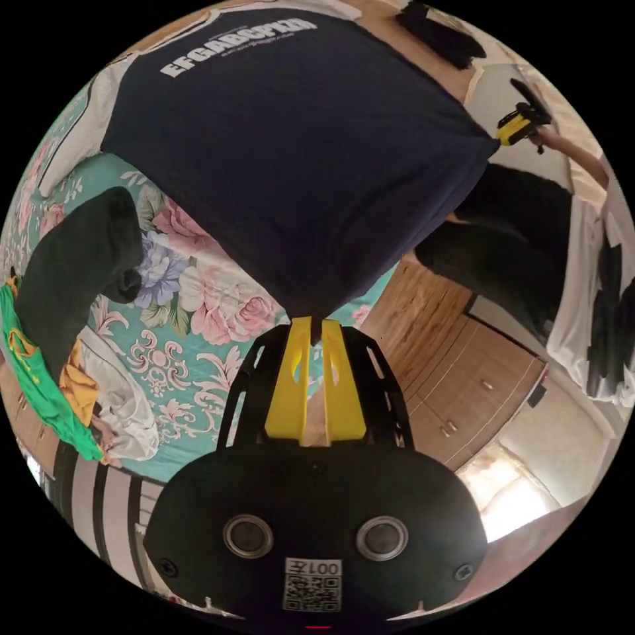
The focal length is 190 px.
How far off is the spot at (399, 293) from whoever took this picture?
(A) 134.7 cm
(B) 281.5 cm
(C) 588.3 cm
(A) 134.7 cm
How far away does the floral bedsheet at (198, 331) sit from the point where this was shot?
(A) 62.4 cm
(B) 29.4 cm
(B) 29.4 cm
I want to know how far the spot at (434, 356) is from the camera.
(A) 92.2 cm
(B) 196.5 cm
(B) 196.5 cm
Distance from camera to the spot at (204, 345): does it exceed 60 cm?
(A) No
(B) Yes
(A) No
